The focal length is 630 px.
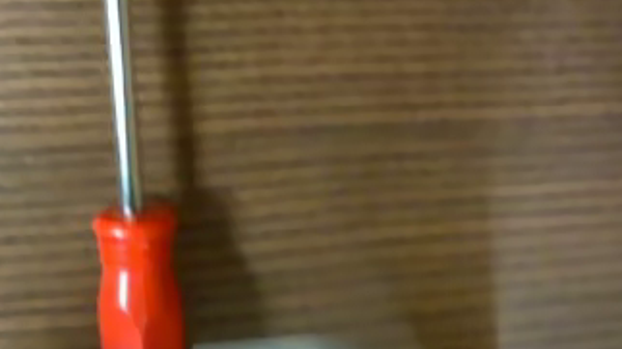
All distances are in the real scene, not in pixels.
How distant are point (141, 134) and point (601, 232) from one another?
0.230 ft

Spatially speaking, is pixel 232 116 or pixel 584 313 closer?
pixel 232 116

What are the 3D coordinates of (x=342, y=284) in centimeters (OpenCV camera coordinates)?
(0.4, 1.6, 9.6)

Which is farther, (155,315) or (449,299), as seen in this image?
(449,299)

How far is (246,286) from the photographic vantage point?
9.2 cm

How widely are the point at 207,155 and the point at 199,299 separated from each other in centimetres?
2.2

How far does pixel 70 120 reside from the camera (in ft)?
0.26

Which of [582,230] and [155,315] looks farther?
[582,230]

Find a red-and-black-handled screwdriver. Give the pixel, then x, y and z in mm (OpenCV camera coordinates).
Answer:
(138, 322), at (-21, 19, 75)

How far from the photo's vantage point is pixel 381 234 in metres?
0.10

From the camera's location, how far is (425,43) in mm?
88

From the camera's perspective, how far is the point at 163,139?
0.08 meters

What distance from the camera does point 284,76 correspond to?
84 mm

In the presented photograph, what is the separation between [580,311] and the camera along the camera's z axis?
0.350ft

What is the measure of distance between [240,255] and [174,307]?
0.01 meters

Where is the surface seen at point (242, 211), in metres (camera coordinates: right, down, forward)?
(-0.010, 0.005, 0.089)

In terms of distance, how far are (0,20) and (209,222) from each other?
0.126 feet

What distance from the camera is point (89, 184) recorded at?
0.269ft
